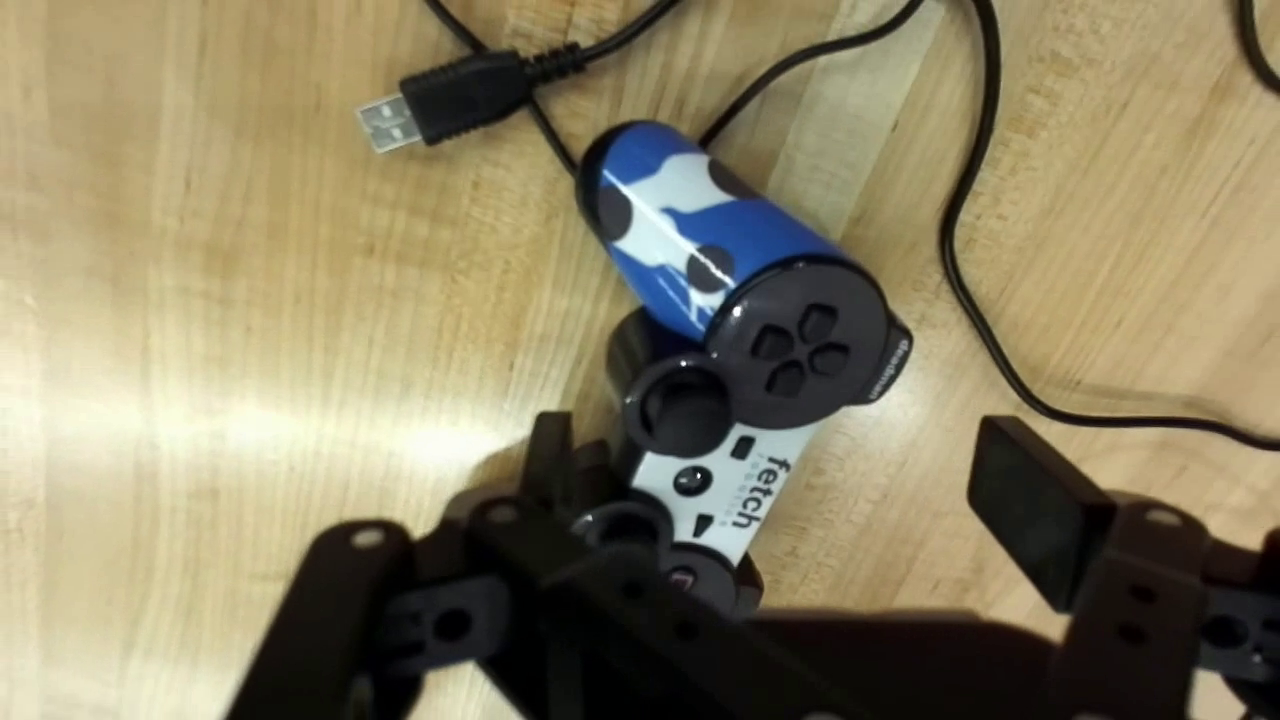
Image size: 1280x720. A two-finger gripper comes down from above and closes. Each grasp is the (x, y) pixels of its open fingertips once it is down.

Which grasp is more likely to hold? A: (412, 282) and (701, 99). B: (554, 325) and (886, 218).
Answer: B

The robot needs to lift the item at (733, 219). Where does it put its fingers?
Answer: [[561, 365], [874, 196]]

